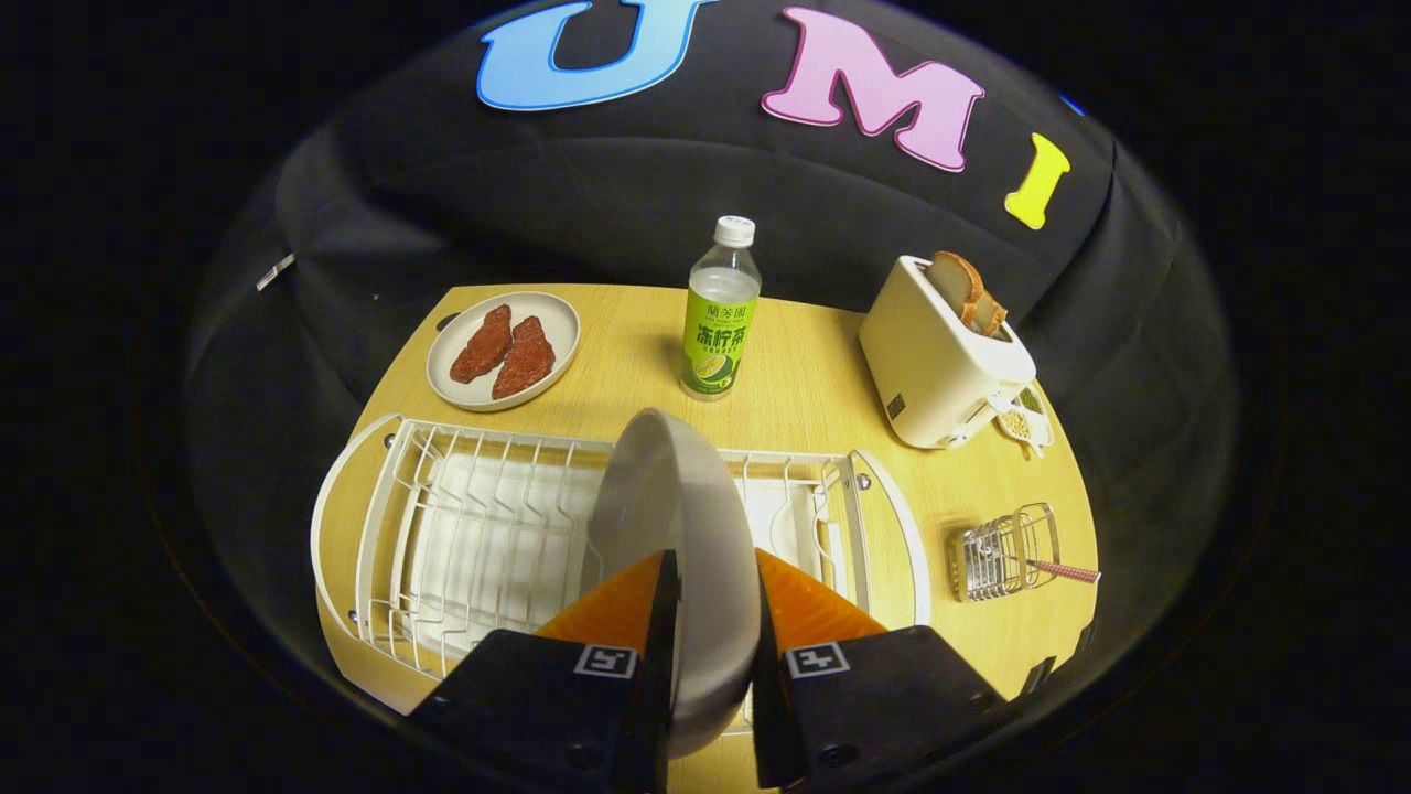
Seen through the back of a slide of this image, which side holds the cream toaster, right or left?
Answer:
left
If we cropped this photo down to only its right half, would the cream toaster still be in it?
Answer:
yes
